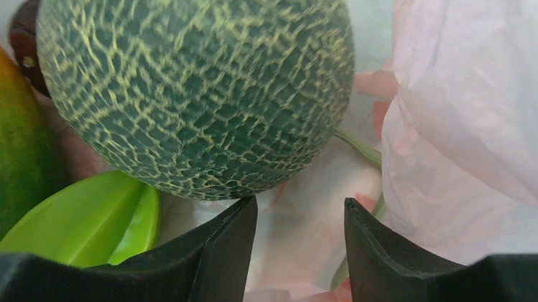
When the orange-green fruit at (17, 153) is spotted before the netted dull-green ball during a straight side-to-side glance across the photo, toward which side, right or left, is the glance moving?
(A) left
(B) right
(B) right

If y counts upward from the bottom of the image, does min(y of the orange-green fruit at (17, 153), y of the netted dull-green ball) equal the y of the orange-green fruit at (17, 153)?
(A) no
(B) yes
(B) yes

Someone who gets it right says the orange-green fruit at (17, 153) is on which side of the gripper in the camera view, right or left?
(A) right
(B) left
(B) left

